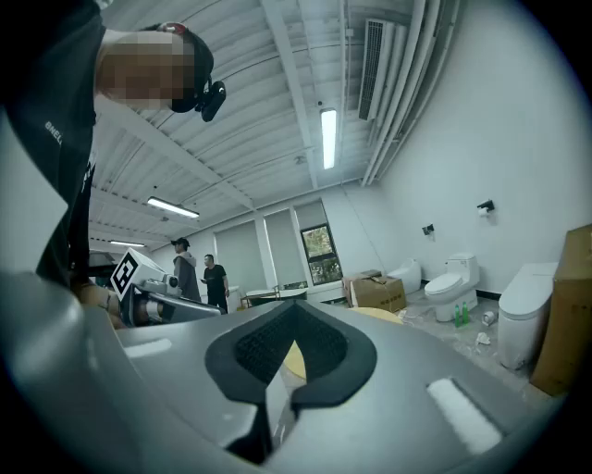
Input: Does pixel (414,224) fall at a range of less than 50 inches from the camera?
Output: no
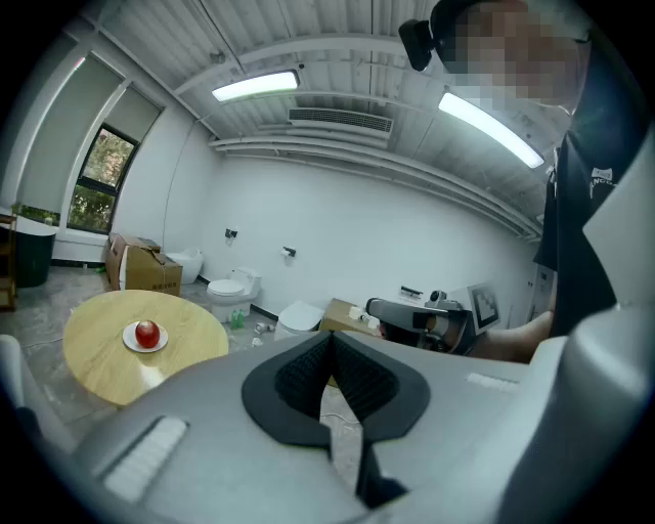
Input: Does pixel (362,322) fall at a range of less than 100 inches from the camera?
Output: yes
